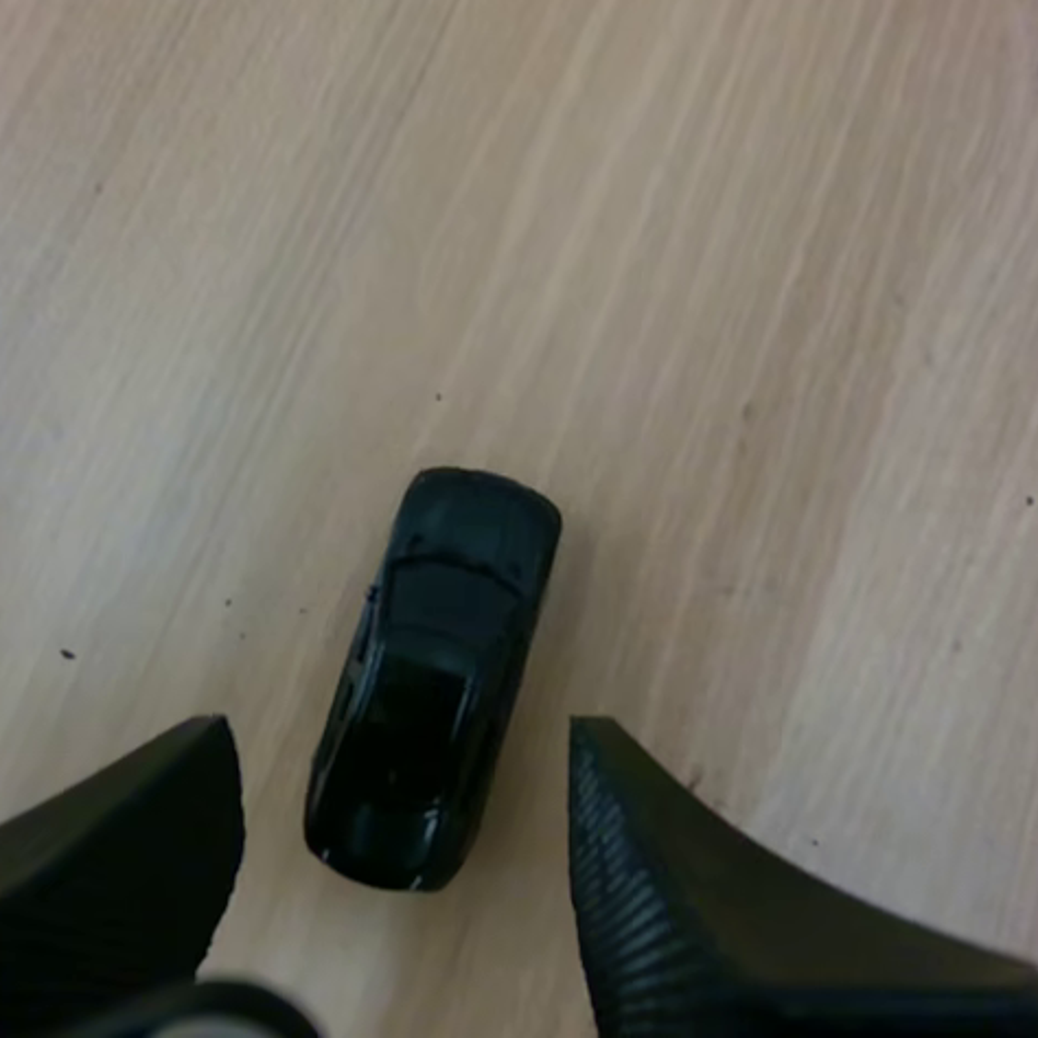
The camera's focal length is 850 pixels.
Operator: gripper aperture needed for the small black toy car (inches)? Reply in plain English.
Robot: 1.1 in, roughly.
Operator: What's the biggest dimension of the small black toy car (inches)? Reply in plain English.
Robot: Estimated 2.7 in.
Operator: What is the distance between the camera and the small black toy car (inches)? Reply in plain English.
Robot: Approximately 5.1 in.
